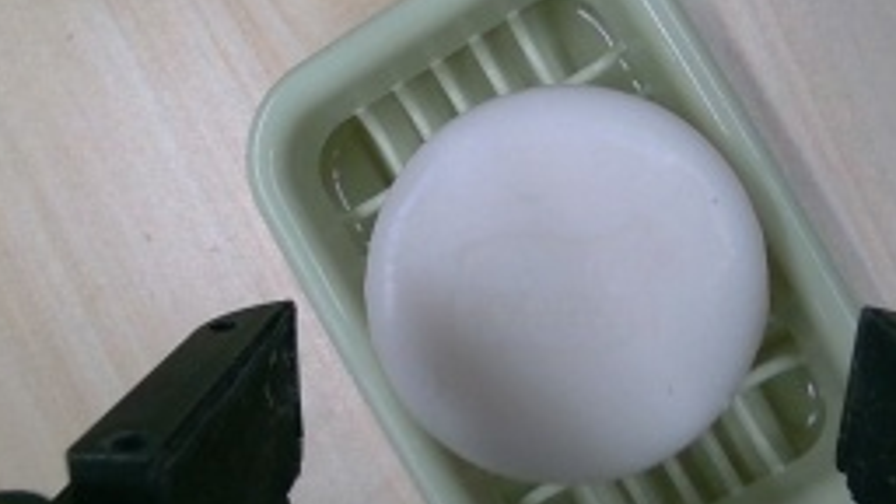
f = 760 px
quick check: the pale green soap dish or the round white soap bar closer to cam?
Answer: the round white soap bar
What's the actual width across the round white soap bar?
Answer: 6.2 centimeters
